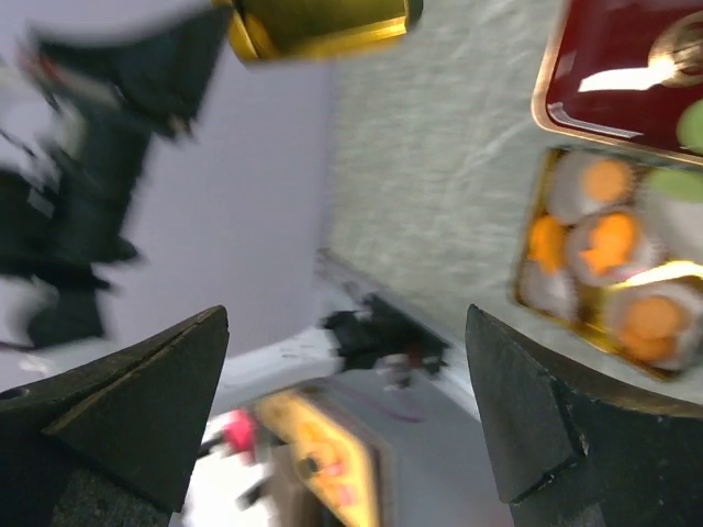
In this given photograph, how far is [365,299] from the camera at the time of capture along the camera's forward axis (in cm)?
81.0

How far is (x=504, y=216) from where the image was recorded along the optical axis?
1.730ft

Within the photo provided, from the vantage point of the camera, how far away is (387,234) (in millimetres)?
737

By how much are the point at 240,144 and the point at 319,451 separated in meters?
0.68

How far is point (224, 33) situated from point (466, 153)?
0.35m

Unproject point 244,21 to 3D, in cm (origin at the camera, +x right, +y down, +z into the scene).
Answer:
(-7.7, -16.1, 28.7)

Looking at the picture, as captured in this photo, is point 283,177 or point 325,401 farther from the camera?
point 325,401

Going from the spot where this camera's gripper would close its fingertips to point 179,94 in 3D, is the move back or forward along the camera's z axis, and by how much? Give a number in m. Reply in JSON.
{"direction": "forward", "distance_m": 0.146}

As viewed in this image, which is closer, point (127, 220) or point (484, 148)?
point (127, 220)

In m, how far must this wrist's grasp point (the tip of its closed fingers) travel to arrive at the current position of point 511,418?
0.07

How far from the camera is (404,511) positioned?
80.0cm

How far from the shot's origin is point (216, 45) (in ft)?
0.98

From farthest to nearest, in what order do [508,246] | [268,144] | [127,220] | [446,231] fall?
[268,144], [446,231], [508,246], [127,220]

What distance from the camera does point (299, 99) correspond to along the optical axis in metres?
0.79

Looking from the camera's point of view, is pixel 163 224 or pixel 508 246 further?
pixel 163 224

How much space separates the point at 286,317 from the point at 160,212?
0.34 metres

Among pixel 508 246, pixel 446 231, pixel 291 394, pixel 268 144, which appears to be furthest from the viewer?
pixel 291 394

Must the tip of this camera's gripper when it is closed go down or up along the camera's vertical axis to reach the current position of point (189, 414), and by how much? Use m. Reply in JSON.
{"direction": "down", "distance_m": 0.023}

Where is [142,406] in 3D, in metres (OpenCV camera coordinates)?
(-0.046, 0.031, 0.091)

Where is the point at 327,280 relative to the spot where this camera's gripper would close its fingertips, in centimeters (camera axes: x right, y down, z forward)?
(-6.3, 2.3, 77.9)

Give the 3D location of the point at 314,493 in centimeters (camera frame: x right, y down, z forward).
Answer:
(-11.0, 57.0, 105.2)

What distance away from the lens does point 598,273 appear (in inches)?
16.31

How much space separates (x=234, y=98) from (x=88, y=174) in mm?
494

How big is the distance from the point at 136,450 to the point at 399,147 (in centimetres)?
63.9

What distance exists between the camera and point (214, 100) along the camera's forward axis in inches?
28.12

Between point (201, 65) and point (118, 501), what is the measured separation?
28.8cm

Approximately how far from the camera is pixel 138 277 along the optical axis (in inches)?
29.19
